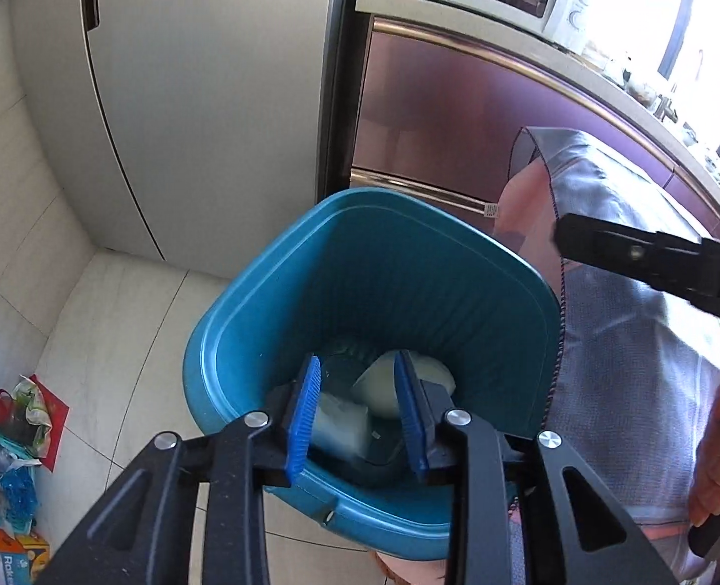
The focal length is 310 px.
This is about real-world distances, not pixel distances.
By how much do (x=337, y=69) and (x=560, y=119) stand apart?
1.331 ft

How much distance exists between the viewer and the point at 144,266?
895 mm

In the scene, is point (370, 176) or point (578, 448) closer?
point (578, 448)

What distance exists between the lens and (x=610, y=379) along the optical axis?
11.1 centimetres

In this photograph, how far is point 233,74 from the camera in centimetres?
36.6

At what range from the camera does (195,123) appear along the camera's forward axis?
44.5cm

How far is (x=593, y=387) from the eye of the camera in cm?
11.8

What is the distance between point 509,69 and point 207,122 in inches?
20.95

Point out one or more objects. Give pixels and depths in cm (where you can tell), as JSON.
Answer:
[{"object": "brushed-steel fridge", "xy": [202, 108], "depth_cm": 41.8}, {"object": "whitish translucent packet", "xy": [340, 426]}, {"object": "pale yellowish crumpled wad", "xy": [430, 376]}]

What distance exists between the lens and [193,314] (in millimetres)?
839

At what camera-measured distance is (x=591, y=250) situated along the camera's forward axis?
0.309 ft

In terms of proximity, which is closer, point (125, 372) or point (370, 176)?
point (370, 176)

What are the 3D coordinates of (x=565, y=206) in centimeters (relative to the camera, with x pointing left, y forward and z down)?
(-16.8, 20.3, -6.8)

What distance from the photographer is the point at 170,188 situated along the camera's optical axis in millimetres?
594

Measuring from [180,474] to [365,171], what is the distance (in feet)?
2.064

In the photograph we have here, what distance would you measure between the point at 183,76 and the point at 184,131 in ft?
0.392

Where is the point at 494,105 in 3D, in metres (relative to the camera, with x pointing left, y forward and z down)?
(-0.236, 0.426, -0.322)

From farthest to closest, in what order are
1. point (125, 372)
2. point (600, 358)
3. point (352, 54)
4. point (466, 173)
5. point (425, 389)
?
point (125, 372) > point (466, 173) > point (352, 54) > point (600, 358) > point (425, 389)
